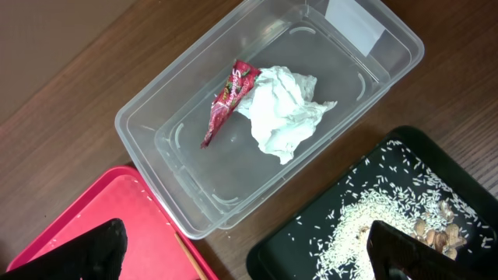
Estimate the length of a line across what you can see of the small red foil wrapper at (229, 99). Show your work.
Physical size ≈ 13.6 cm
Edges: (203, 148), (249, 65)
Size in the image = sqrt((249 - 203)^2 + (148 - 65)^2) = 95 px
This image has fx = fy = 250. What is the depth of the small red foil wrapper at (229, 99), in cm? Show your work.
Depth = focal length * physical size / size in the image = 250 * 13.6 / 95 = 35.8 cm
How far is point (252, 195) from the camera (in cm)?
26.9
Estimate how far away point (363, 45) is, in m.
0.328
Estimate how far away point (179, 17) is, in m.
0.440
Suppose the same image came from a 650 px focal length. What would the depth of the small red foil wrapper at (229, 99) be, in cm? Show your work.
Depth = focal length * physical size / size in the image = 650 * 13.6 / 95 = 93.1 cm
